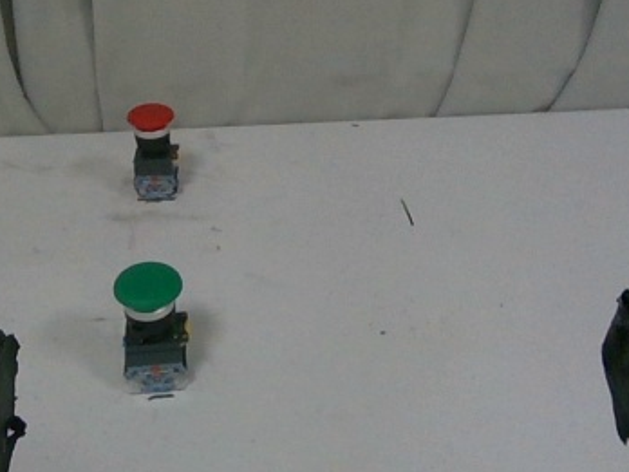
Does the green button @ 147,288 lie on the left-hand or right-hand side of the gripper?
That's left.
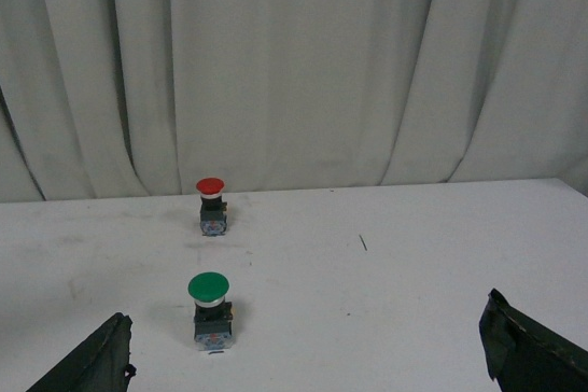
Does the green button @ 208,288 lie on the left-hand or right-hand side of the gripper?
That's left.
